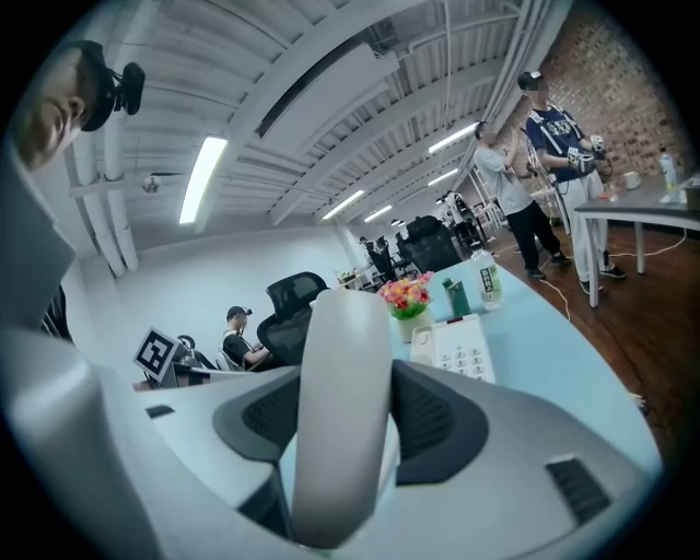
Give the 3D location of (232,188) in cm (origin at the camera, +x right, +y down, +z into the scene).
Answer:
(-193.9, -150.2, 218.2)

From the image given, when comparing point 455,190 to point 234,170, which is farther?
point 455,190

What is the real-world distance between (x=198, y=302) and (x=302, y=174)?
286.1 centimetres

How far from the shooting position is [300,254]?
380.8 cm

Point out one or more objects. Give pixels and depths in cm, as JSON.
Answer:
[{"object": "handset", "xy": [345, 405], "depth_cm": 7.9}]

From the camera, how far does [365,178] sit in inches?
152.03

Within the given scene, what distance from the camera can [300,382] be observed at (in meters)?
0.088

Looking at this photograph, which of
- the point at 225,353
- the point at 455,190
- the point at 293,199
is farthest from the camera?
the point at 455,190

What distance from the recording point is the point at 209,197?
1.654 m

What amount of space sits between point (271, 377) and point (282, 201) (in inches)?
150.07

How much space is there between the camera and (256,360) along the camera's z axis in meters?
1.341

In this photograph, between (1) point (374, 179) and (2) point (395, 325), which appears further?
(1) point (374, 179)

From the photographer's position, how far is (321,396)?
0.080 m

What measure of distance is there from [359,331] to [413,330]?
0.351m

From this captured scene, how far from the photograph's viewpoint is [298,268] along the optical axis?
142.60 inches

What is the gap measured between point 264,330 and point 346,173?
387.5cm

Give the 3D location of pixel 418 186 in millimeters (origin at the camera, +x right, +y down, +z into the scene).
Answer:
(2110, -2889, 4512)

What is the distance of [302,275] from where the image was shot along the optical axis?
85.2 cm
